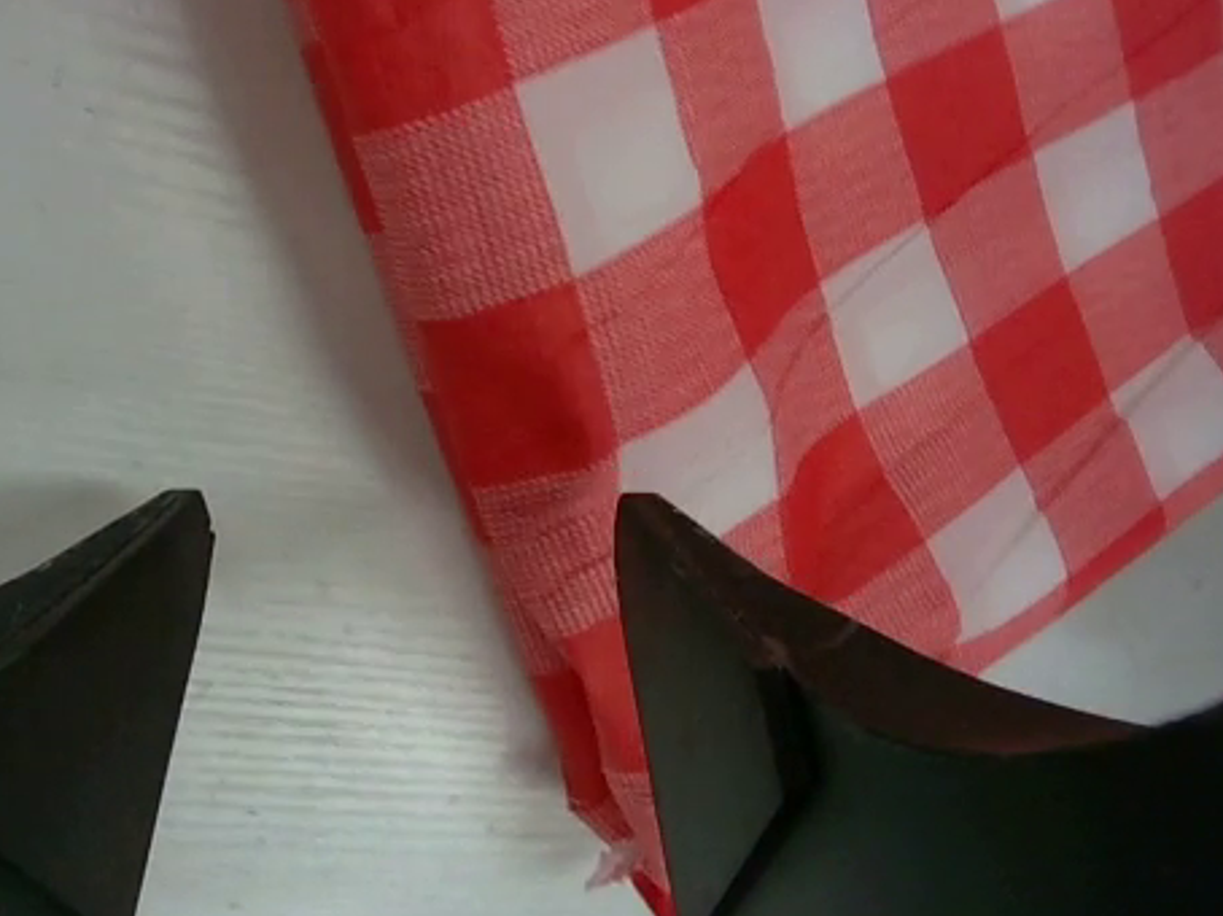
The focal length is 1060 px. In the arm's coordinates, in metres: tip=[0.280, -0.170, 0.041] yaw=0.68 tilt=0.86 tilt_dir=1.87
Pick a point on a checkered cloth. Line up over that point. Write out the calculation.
Checkered cloth: pixel (822, 109)
Spot straight below the gripper: (348, 472)
Gap right in the image ~ 0.091 m
Gap up in the image ~ 0.065 m
Image right, in the arm's axes = (cos(yaw), sin(yaw)) = (cos(0.68), sin(0.68)) = (0.778, 0.629)
Image up, in the arm's axes = (-sin(yaw), cos(yaw)) = (-0.629, 0.778)
Move = gap right * image right + gap up * image up = 0.091 * (0.778, 0.629) + 0.065 * (-0.629, 0.778) = (0.030, 0.108) m
New position = tip + move = (0.280, -0.170) + (0.030, 0.108) = (0.310, -0.062) m
Length of the move = sqrt(0.030**2 + 0.108**2) = 0.112 m
Already lined up (within 0.02 m)? 0.112 >= 0.02, so no
